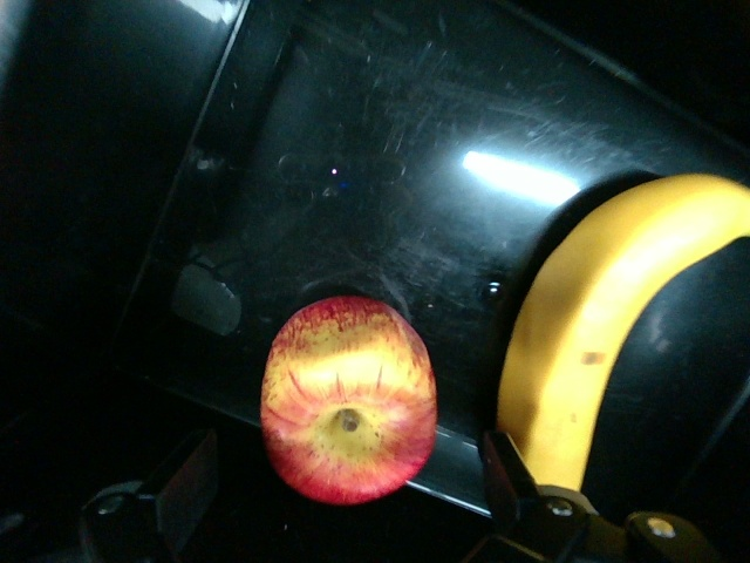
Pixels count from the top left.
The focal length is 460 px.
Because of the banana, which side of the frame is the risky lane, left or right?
right
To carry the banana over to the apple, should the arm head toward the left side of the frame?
yes
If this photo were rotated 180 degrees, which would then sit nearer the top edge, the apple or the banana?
the apple
